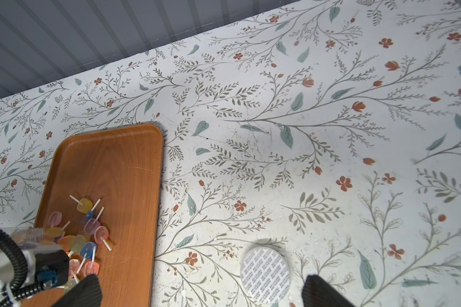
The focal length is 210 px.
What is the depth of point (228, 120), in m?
0.32
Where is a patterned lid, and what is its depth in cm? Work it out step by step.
Location: (264, 267)
Edges: (240, 275), (289, 275)
Span in the image = 289 - 240 = 49 px
Real span ~ 5.2 cm
Depth = focal length * real span / span in the image = 210 * 5.2 / 49 = 22.3 cm
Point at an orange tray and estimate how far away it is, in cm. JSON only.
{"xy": [106, 165], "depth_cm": 35.0}
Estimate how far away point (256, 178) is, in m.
0.28
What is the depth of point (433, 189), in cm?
22.1
